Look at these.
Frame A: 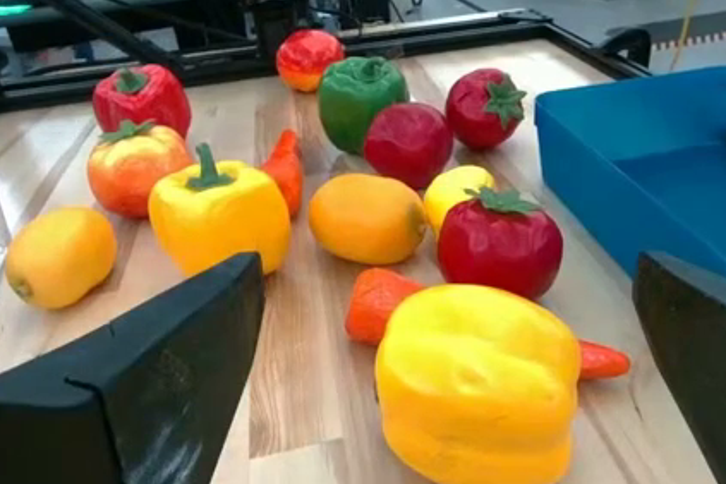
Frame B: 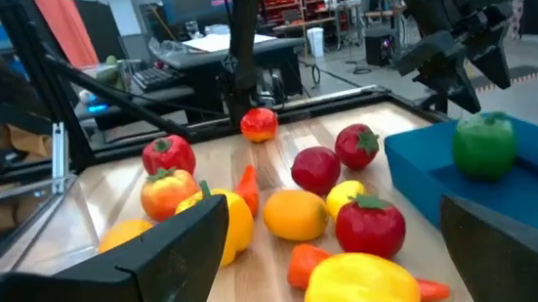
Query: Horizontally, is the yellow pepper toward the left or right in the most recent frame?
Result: right
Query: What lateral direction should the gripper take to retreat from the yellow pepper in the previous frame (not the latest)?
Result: left
